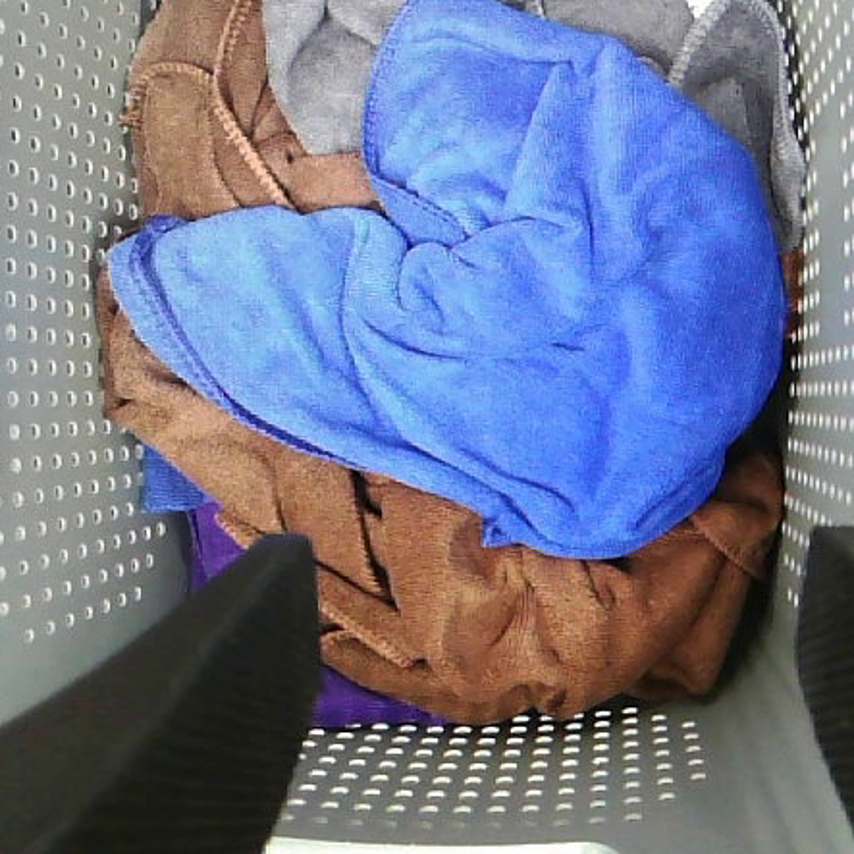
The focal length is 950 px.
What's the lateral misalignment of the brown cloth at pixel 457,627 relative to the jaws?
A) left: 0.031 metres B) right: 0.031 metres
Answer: A)
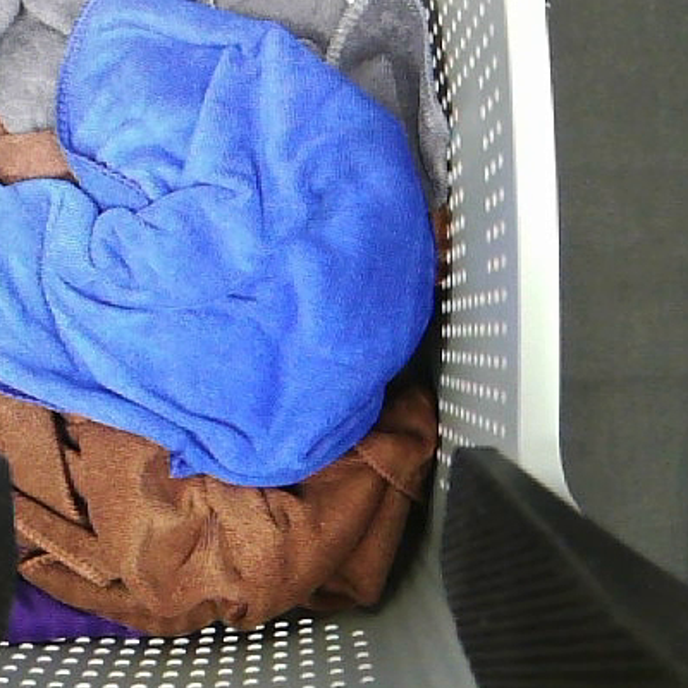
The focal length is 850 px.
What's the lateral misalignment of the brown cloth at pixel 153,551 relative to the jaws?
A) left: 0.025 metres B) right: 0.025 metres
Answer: A)
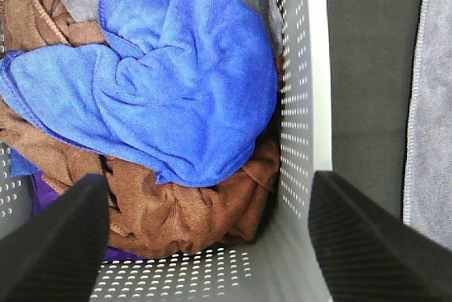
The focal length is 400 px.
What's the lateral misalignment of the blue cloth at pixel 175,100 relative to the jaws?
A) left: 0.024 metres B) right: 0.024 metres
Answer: A)
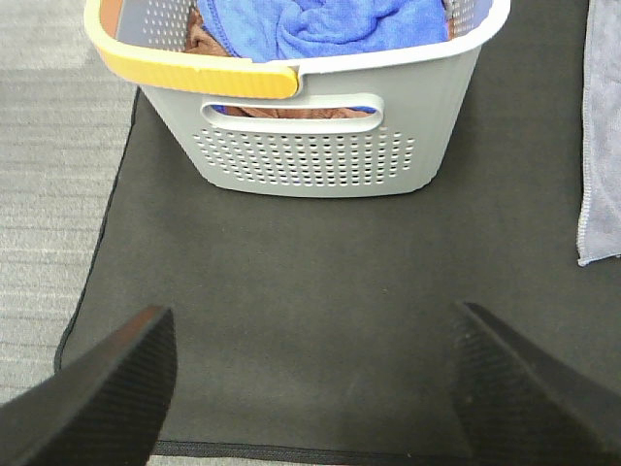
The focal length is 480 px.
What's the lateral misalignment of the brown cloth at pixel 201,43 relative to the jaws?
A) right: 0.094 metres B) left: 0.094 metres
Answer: B)
